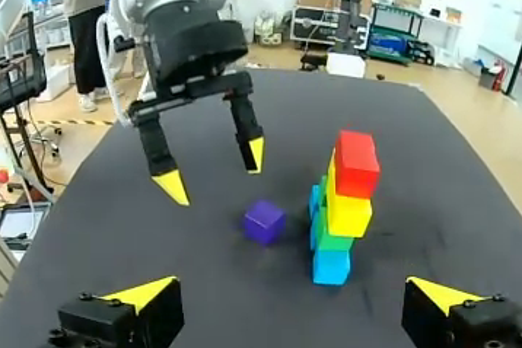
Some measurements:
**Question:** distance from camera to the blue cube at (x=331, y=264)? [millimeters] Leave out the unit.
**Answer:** 276

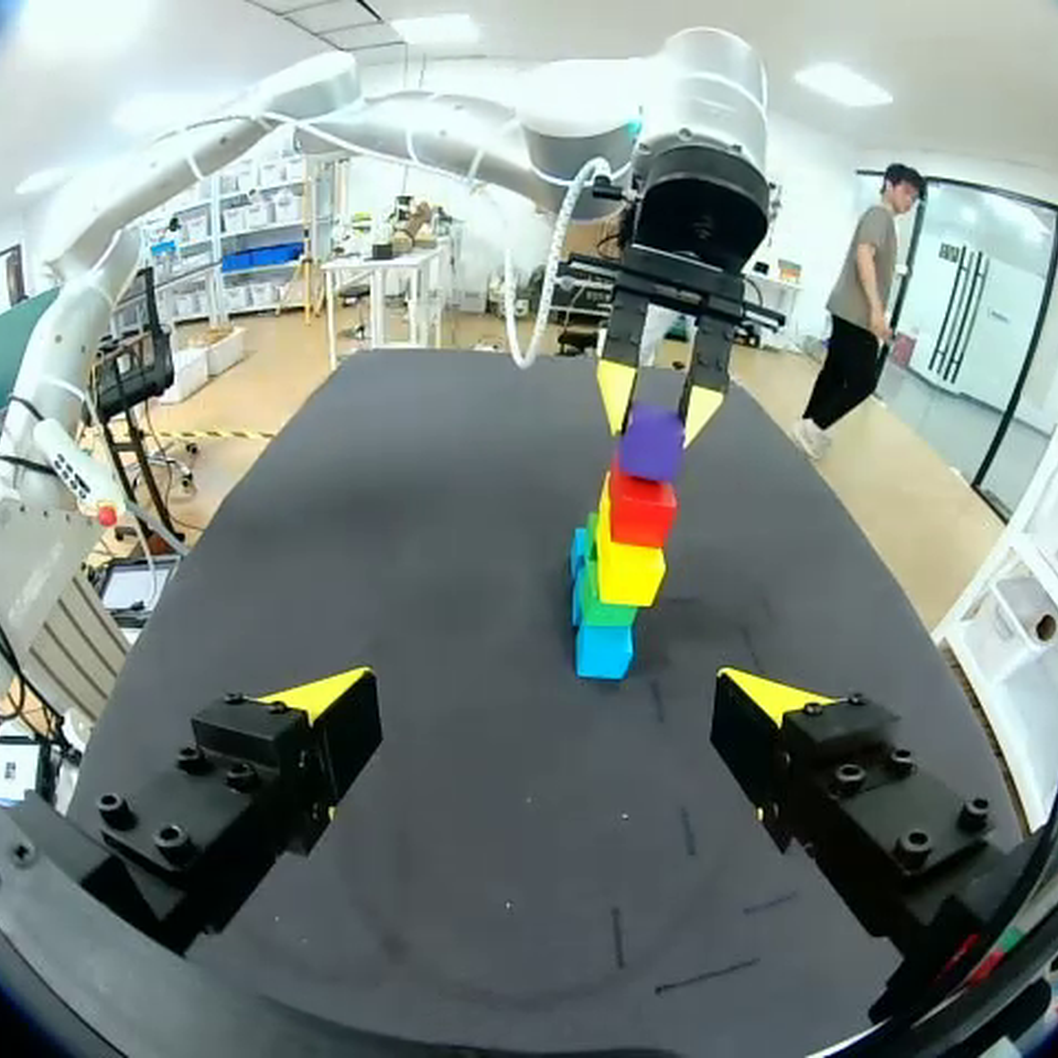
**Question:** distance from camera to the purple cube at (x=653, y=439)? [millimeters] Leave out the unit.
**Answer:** 238

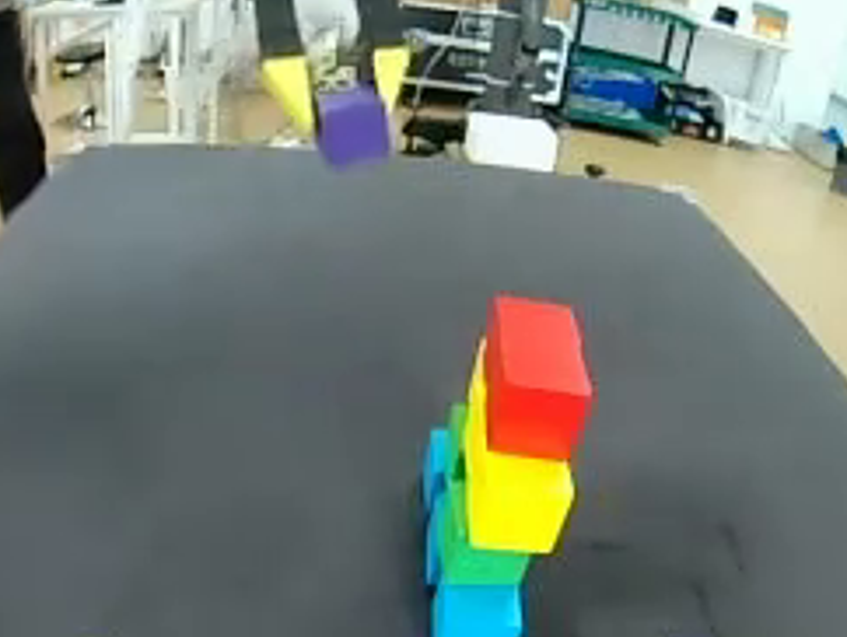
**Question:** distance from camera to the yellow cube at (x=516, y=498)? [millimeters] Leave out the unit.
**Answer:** 248

